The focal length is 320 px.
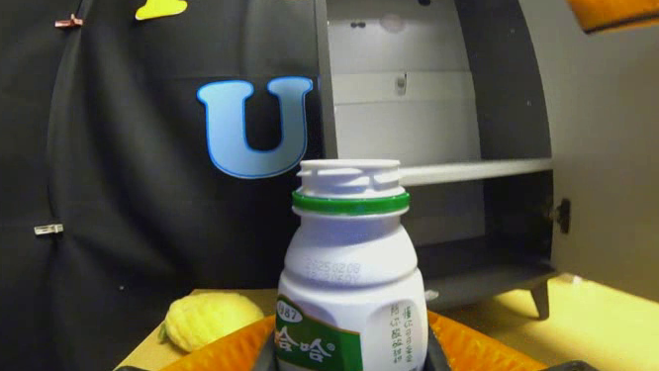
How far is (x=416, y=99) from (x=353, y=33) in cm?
23.2

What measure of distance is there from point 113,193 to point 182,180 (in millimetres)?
249

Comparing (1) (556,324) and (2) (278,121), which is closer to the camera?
(1) (556,324)

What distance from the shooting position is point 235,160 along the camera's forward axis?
83.0 cm

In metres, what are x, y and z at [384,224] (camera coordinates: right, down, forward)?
(0.017, 0.014, 0.100)

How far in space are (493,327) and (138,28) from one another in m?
1.309

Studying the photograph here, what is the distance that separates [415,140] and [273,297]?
574 mm

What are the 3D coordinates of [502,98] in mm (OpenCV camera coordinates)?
(352, -198, 555)

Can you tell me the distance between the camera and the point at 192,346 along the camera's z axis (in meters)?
0.445

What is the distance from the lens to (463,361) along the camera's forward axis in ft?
0.307

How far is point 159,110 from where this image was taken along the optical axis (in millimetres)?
800

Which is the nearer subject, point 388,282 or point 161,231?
point 388,282

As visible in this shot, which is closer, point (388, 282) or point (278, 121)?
point (388, 282)

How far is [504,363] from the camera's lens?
3.37 inches

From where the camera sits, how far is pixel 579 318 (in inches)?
16.38

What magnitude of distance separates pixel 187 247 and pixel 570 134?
3.130 feet

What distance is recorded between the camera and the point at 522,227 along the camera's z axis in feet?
1.730

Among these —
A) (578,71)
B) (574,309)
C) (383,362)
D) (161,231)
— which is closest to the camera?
(383,362)

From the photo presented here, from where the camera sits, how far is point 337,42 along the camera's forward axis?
25.94 inches

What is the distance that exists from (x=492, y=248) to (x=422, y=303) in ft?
1.915

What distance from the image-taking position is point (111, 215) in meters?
0.800

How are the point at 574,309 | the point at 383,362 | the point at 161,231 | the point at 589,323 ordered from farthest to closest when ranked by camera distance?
the point at 161,231 → the point at 574,309 → the point at 589,323 → the point at 383,362

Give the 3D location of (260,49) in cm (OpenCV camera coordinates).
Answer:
(-20.5, -44.1, 82.4)
